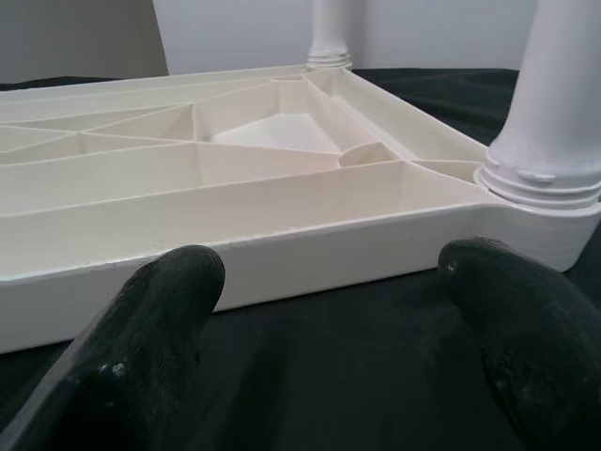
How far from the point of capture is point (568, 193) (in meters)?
0.14

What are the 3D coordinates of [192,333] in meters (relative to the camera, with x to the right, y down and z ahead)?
(-0.022, 0.023, 0.078)

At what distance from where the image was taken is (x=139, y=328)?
0.205ft

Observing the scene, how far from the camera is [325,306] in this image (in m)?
0.15

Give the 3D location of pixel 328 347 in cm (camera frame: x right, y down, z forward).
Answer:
(1.0, 4.4, 13.4)

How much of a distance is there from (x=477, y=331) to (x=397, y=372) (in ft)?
0.15

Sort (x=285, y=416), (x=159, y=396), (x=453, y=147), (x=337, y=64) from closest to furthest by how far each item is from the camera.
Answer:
1. (x=159, y=396)
2. (x=285, y=416)
3. (x=453, y=147)
4. (x=337, y=64)

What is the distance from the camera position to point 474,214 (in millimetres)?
145

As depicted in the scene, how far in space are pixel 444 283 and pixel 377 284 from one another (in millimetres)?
62

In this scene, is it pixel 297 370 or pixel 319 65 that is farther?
pixel 319 65

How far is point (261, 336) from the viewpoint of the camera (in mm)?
139

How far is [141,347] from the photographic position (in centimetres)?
6.1

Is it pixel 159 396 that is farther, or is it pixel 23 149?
pixel 23 149

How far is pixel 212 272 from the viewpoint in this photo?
0.09 m

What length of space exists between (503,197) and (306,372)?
0.10 meters

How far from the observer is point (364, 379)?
12.2 centimetres

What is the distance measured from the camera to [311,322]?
0.14 metres

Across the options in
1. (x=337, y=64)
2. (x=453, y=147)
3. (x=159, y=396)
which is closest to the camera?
(x=159, y=396)

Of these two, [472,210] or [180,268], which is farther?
[472,210]

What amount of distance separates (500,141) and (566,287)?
0.10m

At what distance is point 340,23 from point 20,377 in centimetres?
43.5

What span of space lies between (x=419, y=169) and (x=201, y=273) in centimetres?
13.0

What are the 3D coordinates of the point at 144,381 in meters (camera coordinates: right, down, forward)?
(-0.025, 0.025, 0.060)
